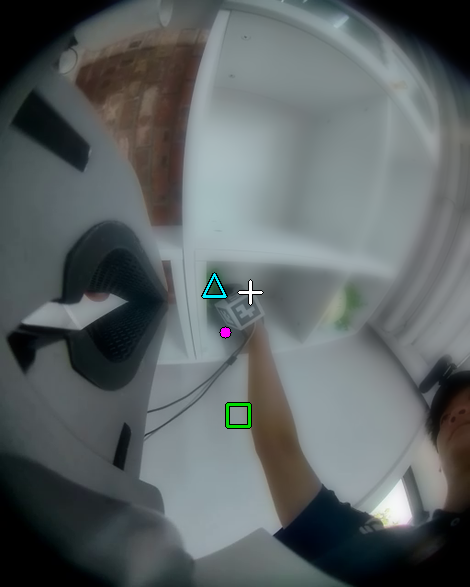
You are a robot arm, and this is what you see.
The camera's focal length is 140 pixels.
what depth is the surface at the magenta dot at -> 41.0 cm
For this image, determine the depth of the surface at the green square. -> 50.0 cm
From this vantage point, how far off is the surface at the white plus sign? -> 28.1 cm
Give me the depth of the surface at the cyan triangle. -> 41.9 cm
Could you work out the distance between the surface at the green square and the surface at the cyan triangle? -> 57.1 cm
